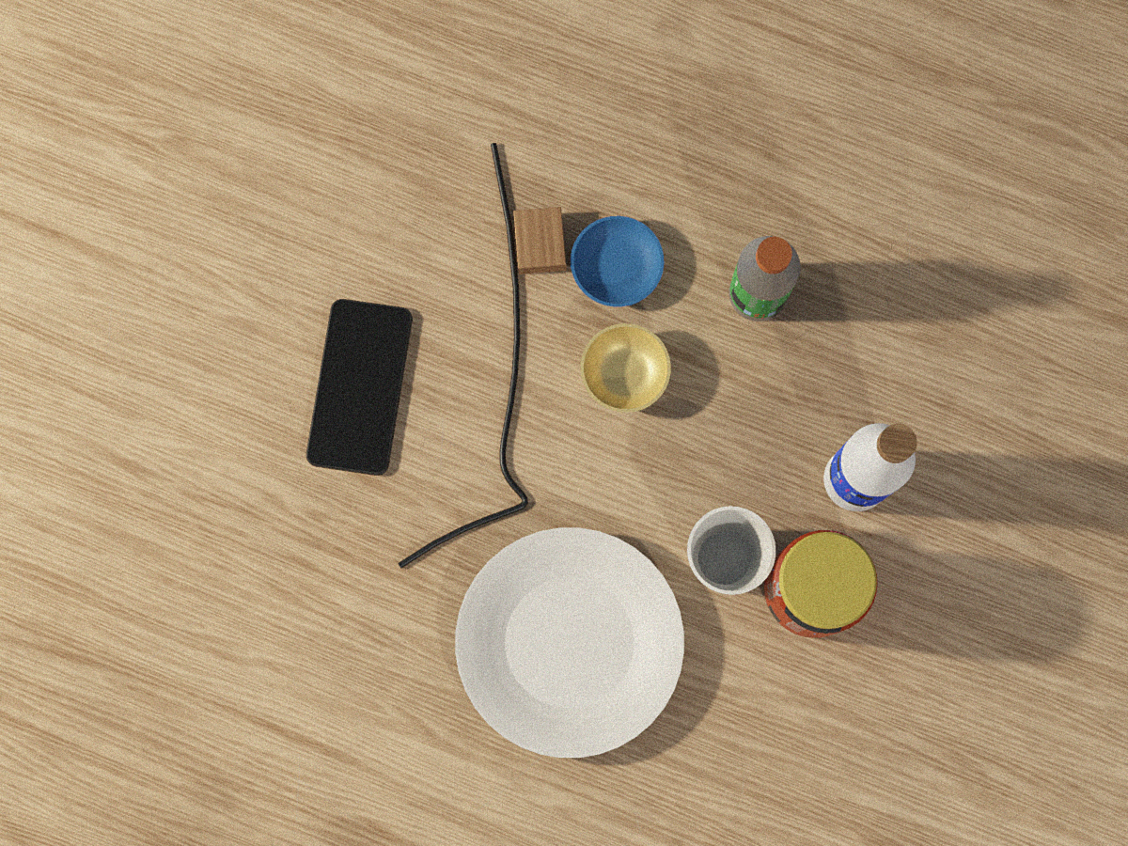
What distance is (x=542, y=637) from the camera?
5.626 feet

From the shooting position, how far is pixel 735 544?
1.727 m

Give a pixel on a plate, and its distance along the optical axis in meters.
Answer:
[569, 642], 1.714 meters

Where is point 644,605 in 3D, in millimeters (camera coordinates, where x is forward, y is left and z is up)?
(1712, -73, -166)

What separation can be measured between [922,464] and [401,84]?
0.608 m

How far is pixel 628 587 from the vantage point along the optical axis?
171.6 cm

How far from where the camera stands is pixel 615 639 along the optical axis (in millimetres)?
1714

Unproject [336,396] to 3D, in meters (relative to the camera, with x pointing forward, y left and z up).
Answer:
(1.747, 0.211, 0.025)

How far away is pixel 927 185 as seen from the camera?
70.20 inches

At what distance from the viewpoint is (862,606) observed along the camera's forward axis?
1.608 meters

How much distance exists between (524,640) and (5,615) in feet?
1.560

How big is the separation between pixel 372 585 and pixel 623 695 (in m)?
0.250

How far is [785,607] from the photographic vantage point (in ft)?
5.335

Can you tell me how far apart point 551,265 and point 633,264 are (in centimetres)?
7.9

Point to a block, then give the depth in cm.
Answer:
[540,240], 175.3 cm

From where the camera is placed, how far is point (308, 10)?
1815mm
